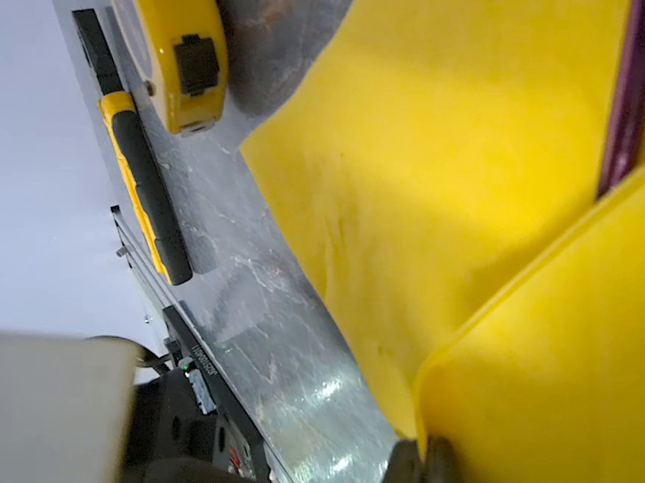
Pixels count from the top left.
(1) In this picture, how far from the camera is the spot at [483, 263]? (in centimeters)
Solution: Approx. 9cm
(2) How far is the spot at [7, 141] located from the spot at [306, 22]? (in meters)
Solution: Approx. 0.58m
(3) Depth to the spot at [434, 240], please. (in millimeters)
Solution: Approx. 106mm
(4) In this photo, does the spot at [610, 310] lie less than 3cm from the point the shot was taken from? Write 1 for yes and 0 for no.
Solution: 0
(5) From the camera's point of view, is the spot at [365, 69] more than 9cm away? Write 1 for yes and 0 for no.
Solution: 1
